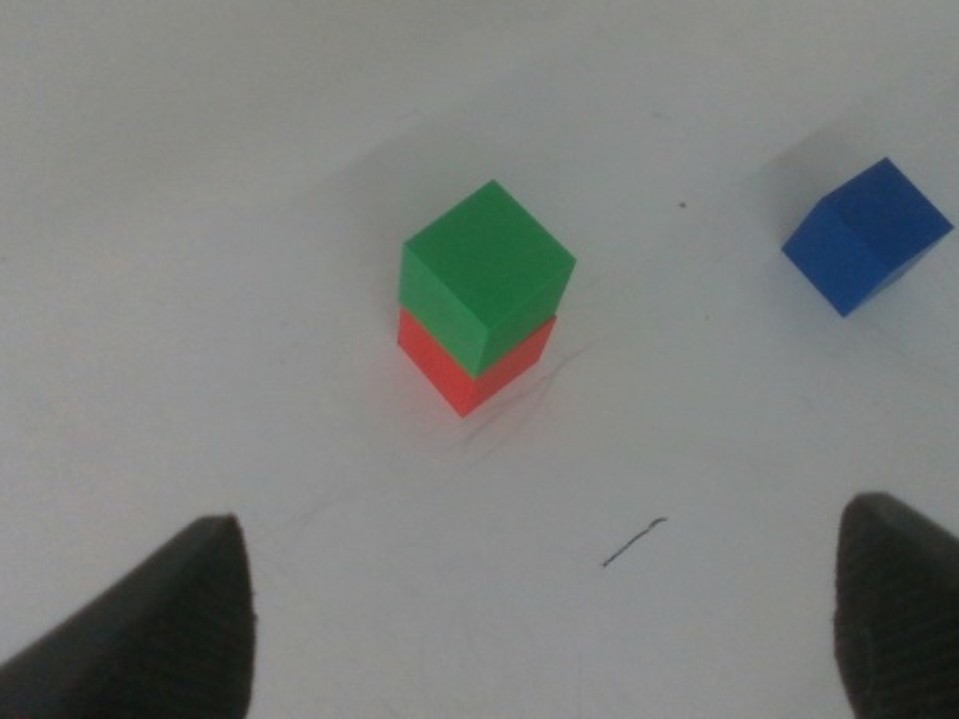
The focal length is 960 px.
TCP to the blue cube along tool axis	365 millimeters.
the blue cube side relative to gripper (left/right)	Right.
